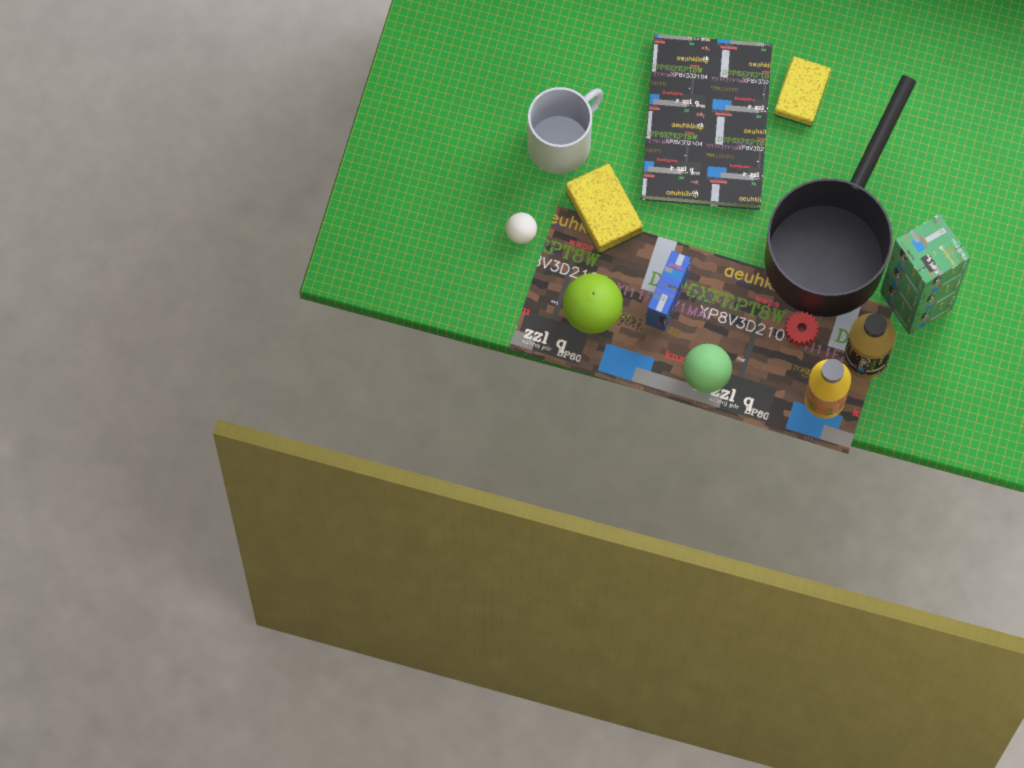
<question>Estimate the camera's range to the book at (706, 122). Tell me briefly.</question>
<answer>Somewhere near 5.33 meters.</answer>
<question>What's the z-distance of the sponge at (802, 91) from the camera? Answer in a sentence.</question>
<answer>It's about 5.34 meters away.</answer>
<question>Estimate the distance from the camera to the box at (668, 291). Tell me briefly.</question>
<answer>5.20 meters from the camera.</answer>
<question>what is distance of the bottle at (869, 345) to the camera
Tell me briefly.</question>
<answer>Close to 5.14 meters.</answer>
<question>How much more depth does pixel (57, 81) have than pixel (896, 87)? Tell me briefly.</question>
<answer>0.87 meters more distance.</answer>
